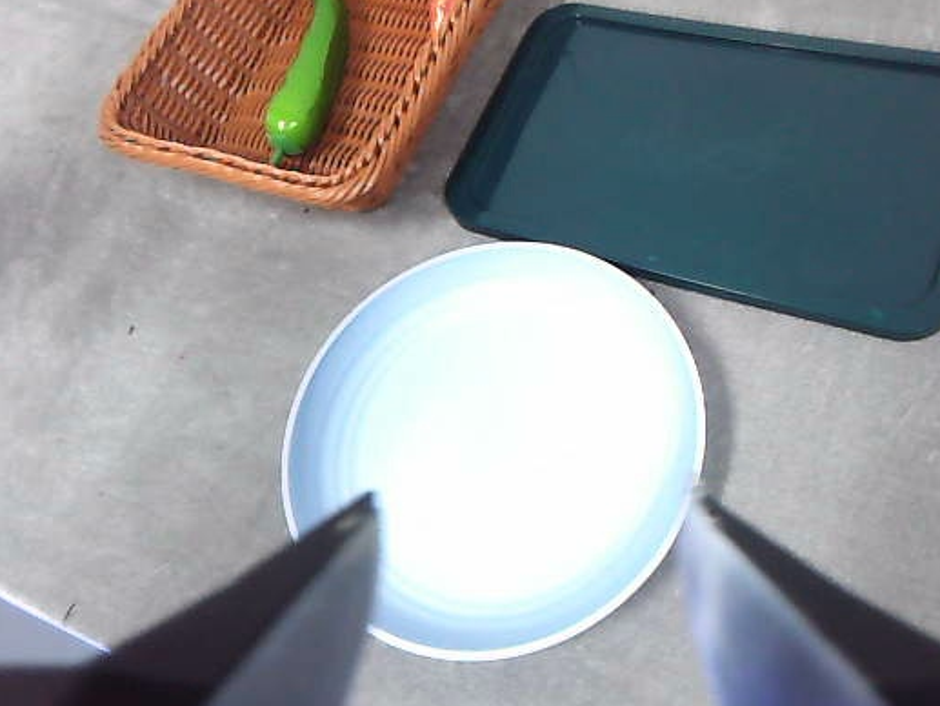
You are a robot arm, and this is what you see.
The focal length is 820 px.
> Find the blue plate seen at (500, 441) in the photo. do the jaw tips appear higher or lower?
Lower.
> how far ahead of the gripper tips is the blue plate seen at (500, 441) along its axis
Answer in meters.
0.244m.
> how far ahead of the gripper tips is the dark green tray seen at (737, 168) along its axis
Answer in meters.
0.321m.
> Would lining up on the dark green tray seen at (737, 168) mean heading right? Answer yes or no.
Yes.
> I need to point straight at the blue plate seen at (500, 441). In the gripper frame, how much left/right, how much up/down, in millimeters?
Left 16mm, down 108mm.
